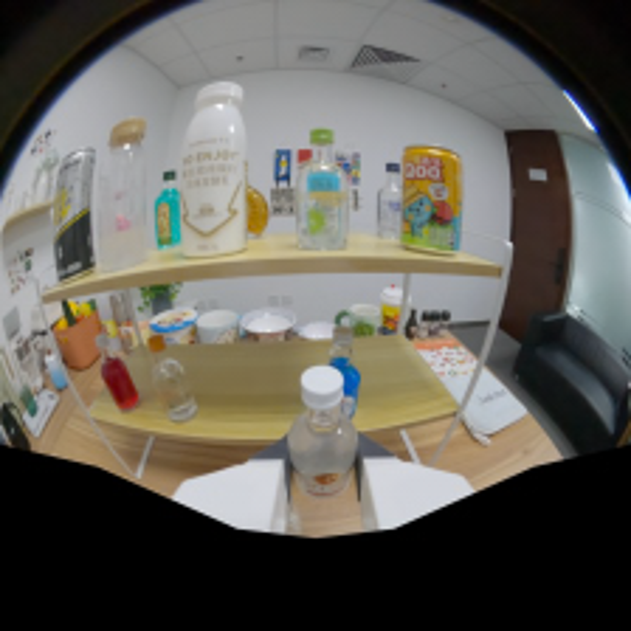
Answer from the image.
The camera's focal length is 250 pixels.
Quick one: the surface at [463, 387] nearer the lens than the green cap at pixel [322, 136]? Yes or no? no
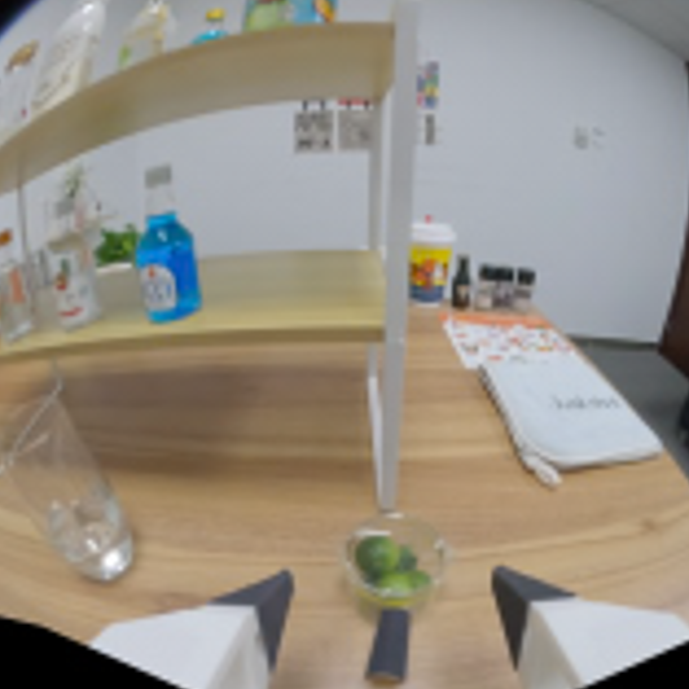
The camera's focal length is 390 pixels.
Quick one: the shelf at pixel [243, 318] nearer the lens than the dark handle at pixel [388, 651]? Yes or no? no
